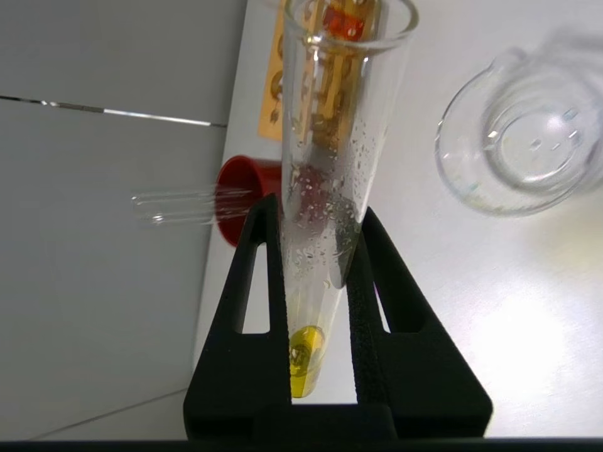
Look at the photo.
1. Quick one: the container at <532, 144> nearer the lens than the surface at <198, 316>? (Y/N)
Y
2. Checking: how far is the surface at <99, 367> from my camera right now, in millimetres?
About 530 mm.
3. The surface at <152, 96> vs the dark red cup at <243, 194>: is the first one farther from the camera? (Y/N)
Y
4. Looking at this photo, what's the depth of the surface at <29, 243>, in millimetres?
424 mm or so.
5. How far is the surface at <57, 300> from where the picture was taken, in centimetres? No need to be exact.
Around 46 cm.
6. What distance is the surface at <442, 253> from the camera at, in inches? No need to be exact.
Close to 12 in.
